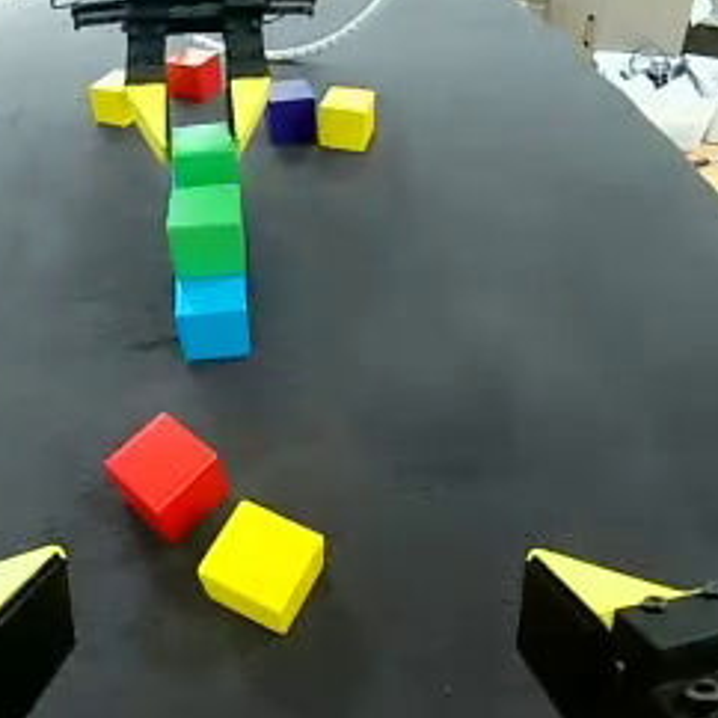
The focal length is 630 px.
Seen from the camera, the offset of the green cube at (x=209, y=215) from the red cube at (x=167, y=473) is 0 in right, 4 in up and 2 in forward.
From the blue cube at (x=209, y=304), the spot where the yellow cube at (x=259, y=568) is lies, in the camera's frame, 1 in right, 3 in down and 3 in back.
